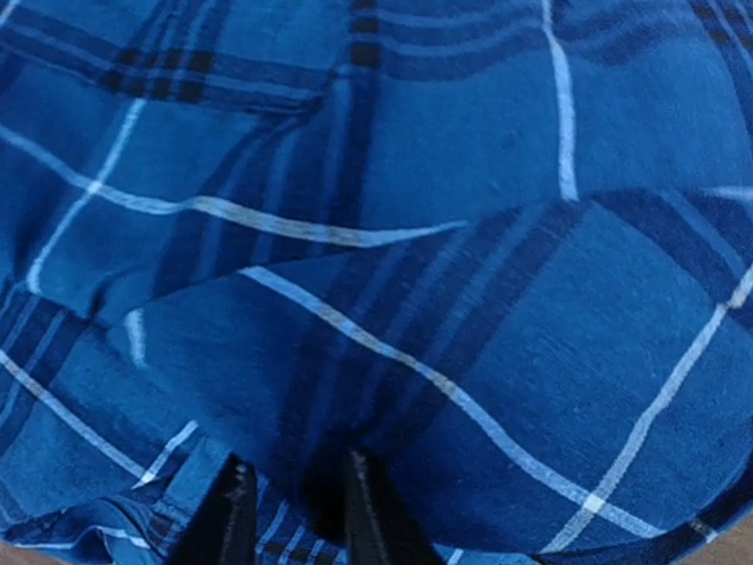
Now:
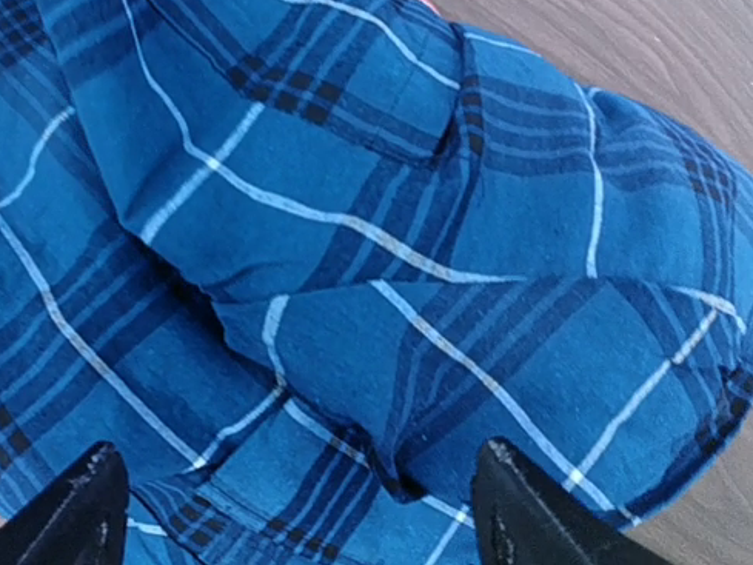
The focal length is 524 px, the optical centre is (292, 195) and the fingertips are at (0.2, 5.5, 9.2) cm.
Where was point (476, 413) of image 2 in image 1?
[432, 428]
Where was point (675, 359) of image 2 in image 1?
[732, 302]
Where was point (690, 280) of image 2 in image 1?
[734, 174]
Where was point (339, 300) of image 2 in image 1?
[203, 303]
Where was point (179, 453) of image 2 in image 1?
[123, 469]
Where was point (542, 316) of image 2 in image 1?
[498, 274]
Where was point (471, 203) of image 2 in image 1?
[377, 134]
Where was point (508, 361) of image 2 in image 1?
[458, 349]
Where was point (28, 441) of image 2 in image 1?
out of view
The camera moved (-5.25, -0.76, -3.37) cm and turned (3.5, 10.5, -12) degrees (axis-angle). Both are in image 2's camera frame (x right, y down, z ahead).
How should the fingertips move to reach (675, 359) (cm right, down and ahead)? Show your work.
Match in image 1: (732, 302)
Lens distortion: too large to triangulate
Estimated depth ≈ 11.8 cm
Right of the camera ≈ 11.1 cm
Down from the camera ≈ 4.7 cm
From the fingertips = (right, down, depth) - fingertips = (11.1, 4.7, 11.8) - (0.2, 5.5, 9.2) = (10.9, -0.8, 2.6) cm
Would the fingertips close on that exact spot? no
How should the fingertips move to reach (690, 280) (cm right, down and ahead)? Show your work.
Match in image 1: (734, 174)
Lens distortion: too large to triangulate
Estimated depth ≈ 12.3 cm
Right of the camera ≈ 11.9 cm
Down from the camera ≈ 2.5 cm
From the fingertips = (right, down, depth) - fingertips = (11.9, 2.5, 12.3) - (0.2, 5.5, 9.2) = (11.7, -3.0, 3.1) cm
Would the fingertips close on that exact spot? no
